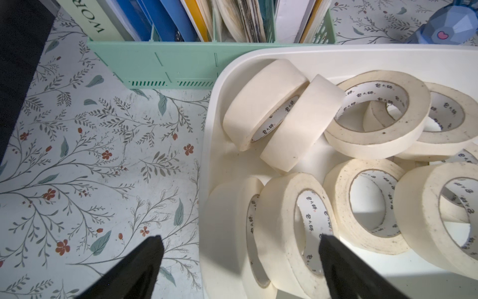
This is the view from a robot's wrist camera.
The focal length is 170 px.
Vertical end effector aim correction toward the on-edge art tape roll near (263,103) (wrist cam)	Up
the on-edge art tape roll near (263,103) sideways distance from gripper	Right: 0.024 meters
remaining stroke from fingertips to the on-edge art tape roll near (263,103)	0.104 meters
